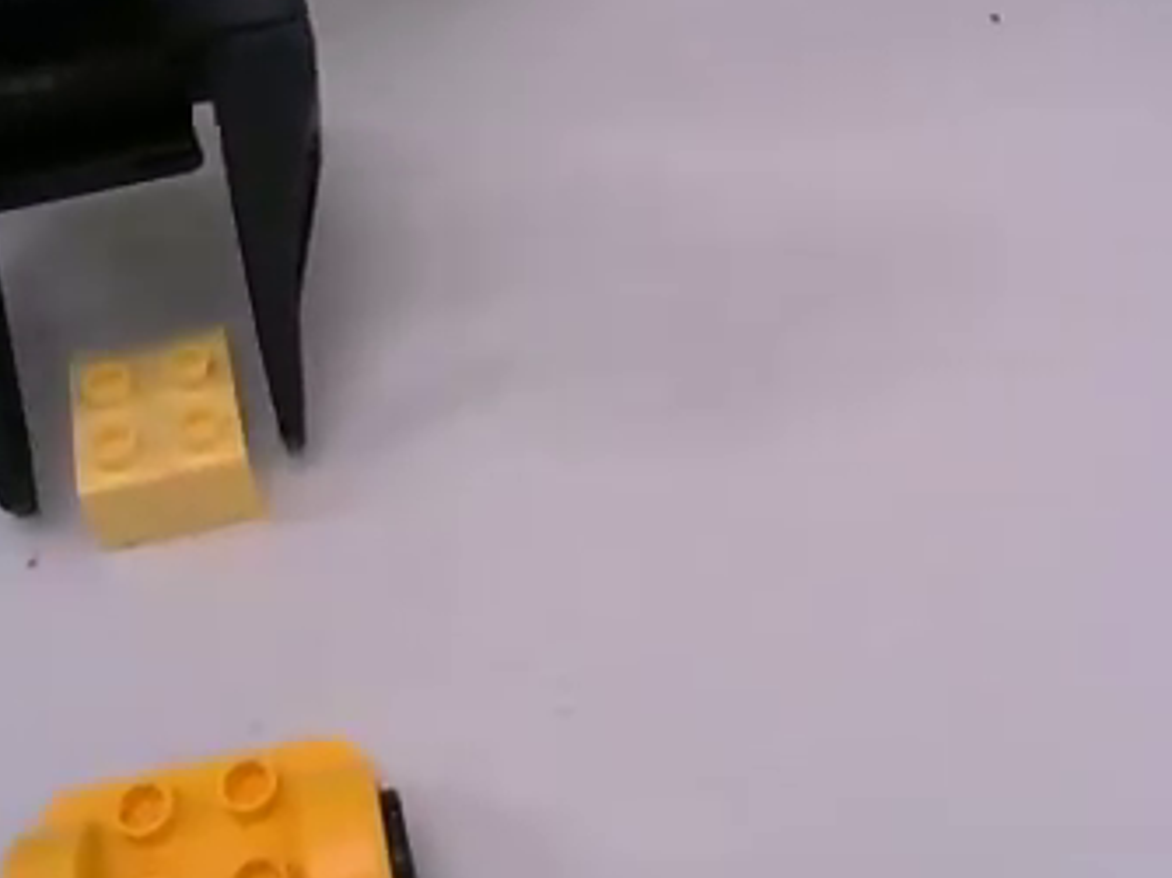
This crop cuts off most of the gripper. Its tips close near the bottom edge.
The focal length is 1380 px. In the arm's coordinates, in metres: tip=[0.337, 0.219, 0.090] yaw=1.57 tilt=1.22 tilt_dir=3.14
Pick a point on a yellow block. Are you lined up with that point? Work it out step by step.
Yellow block: pixel (162, 470)
Spot straight below the gripper: below the image
Error right in the image ~ -0.077 m
Error up in the image ~ 0.125 m
Image right, in the arm's axes = (cos(yaw), sin(yaw)) = (cos(1.57), sin(1.57)) = (0.001, 1.000)
Image up, in the arm's axes = (-sin(yaw), cos(yaw)) = (-1.000, 0.001)
Move = error right * image right + error up * image up = -0.077 * (0.001, 1.000) + 0.125 * (-1.000, 0.001) = (-0.125, -0.077) m
Goal = tip + move = (0.337, 0.219) + (-0.125, -0.077) = (0.212, 0.142) m
Length of the move = sqrt((-0.125)**2 + (-0.077)**2) = 0.147 m
Lined up (within 0.02 m)? 0.147 >= 0.02, so no
